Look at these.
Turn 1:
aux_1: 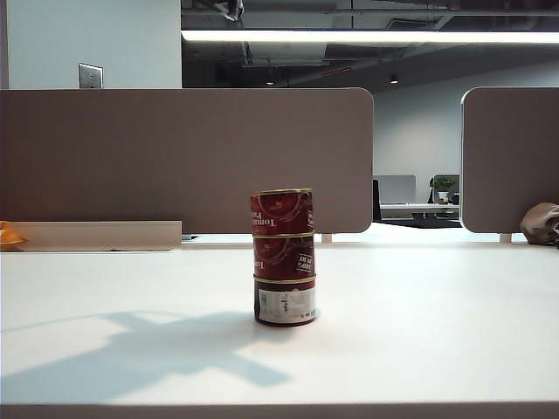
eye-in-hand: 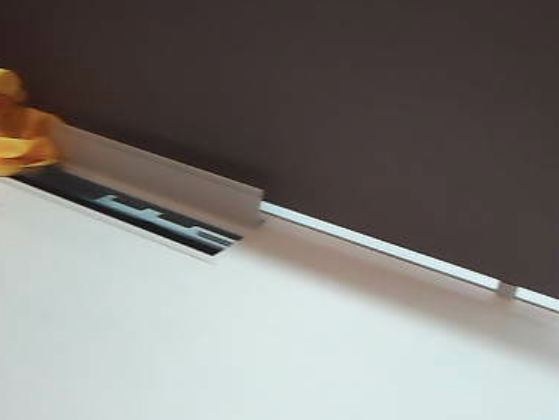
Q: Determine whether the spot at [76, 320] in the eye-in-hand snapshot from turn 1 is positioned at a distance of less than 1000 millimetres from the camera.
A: yes
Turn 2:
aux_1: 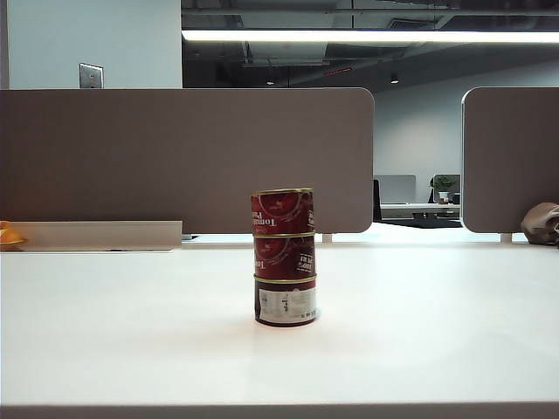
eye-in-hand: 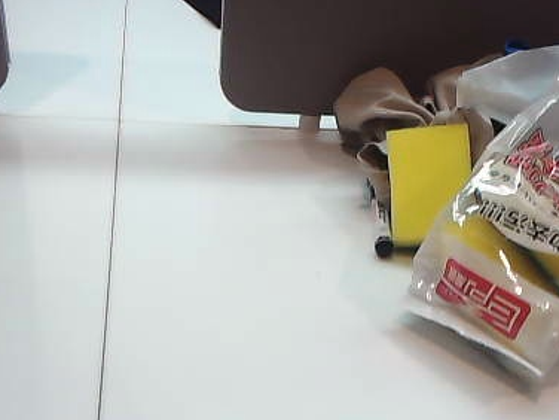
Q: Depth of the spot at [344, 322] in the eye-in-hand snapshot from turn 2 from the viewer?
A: 477 millimetres
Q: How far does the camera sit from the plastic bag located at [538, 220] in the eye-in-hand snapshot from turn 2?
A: 443 millimetres
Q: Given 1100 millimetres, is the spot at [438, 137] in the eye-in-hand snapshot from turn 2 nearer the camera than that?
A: yes
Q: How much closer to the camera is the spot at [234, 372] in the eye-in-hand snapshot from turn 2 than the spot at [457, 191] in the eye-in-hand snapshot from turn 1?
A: 325 millimetres
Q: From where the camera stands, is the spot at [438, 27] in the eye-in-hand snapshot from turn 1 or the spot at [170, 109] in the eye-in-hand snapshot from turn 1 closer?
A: the spot at [438, 27] in the eye-in-hand snapshot from turn 1
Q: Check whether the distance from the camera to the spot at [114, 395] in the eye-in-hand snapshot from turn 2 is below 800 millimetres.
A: yes
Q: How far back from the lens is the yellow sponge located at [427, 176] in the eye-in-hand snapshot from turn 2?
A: 563 millimetres
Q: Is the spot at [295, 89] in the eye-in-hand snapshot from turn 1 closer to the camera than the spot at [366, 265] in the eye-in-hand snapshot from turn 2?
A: no
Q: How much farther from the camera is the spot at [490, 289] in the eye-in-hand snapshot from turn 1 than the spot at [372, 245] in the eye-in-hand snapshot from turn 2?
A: 212 millimetres
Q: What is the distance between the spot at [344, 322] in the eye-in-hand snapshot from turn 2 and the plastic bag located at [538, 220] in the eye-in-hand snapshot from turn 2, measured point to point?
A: 151 millimetres
